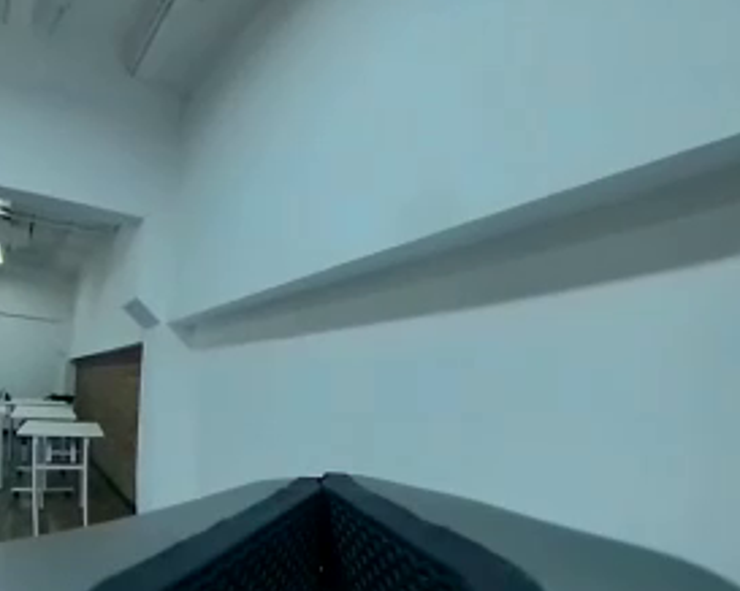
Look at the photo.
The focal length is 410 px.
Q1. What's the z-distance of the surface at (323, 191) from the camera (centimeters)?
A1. 125.6 centimeters

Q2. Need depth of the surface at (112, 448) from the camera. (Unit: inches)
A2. 136.8 inches

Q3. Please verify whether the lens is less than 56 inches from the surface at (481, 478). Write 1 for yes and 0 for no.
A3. 1

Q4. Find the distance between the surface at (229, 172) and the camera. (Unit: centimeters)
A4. 180.4 centimeters

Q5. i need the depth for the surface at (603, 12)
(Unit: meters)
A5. 0.671 meters

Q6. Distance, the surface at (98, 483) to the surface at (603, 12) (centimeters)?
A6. 499.2 centimeters

